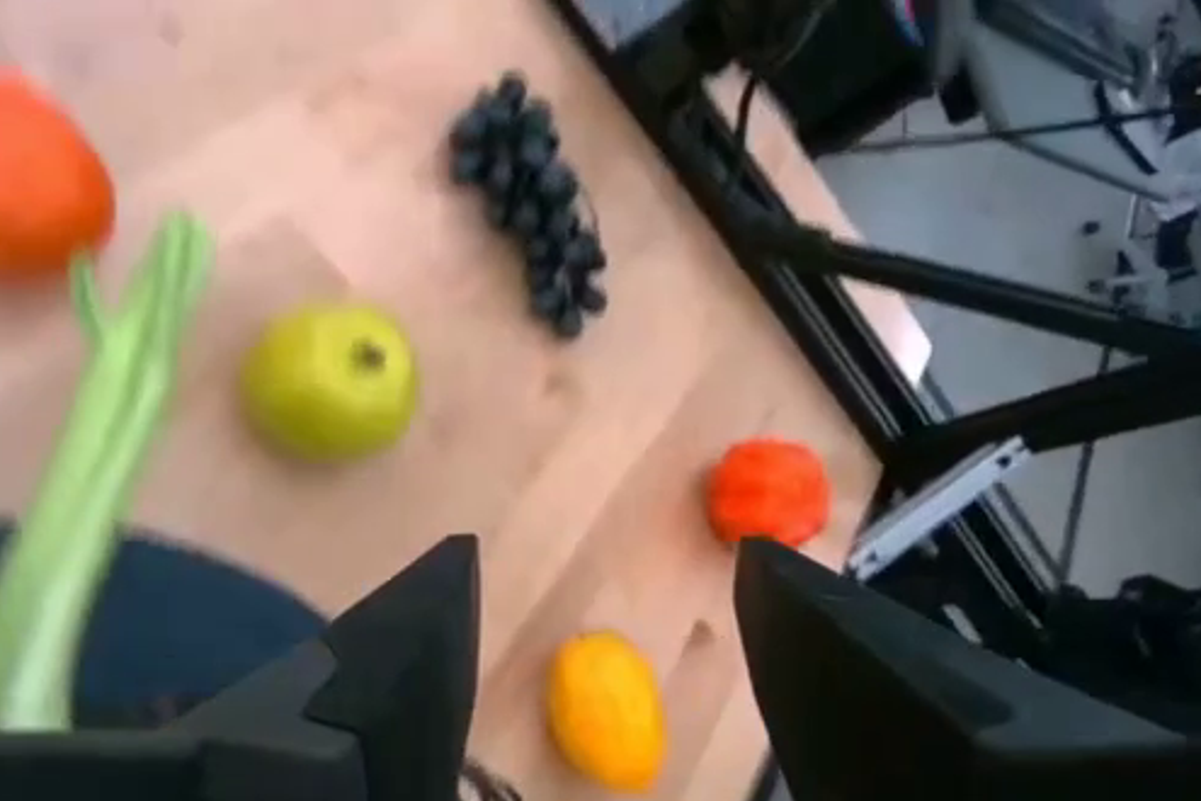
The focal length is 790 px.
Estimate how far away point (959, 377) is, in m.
2.704
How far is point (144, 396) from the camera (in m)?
0.174
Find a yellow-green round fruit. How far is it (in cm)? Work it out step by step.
Pixel: (328, 375)
Opposite edges: (241, 382), (416, 382)
Apparent size = 416 - 241 = 175 px
Physical size ≈ 7.2 cm
Distance = focal length × physical size / apparent size = 790 × 7.2 / 175 = 32.5 cm
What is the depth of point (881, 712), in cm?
6.9
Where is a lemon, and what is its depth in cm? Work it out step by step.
Pixel: (605, 692)
Opposite edges: (596, 632), (614, 786)
Apparent size = √((614 - 596)² + (786 - 632)²) = 155 px
Physical size ≈ 7.2 cm
Distance = focal length × physical size / apparent size = 790 × 7.2 / 155 = 36.7 cm
